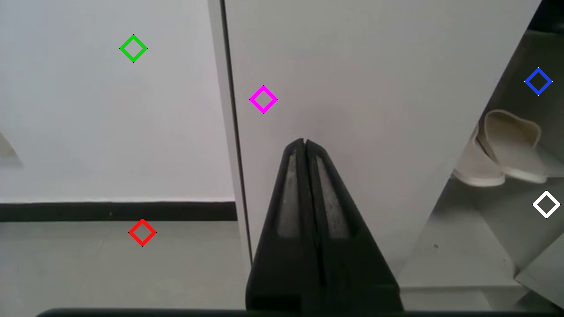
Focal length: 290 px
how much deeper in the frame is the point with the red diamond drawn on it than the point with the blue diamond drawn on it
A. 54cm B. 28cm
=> B
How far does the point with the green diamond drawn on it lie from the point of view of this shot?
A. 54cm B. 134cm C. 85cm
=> A
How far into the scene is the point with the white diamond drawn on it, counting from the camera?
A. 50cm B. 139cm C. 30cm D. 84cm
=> A
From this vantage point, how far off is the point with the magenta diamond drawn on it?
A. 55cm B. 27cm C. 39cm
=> B
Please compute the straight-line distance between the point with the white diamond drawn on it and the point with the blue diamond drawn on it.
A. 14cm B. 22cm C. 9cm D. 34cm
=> B
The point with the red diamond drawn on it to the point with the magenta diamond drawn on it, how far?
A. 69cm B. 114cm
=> A
